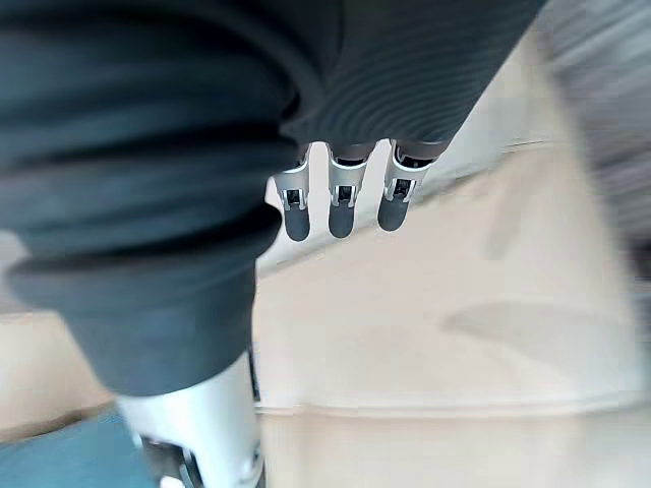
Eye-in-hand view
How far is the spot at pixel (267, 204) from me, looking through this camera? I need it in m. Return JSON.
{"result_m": 0.063}
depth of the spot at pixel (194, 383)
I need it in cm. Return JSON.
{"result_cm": 6.2}
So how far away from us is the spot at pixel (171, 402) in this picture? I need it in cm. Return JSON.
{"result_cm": 6.2}
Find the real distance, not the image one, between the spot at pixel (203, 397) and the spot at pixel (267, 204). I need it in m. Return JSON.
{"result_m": 0.042}
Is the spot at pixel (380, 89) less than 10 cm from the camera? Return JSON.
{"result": true}
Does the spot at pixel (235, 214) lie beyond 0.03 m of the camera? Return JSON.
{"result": true}
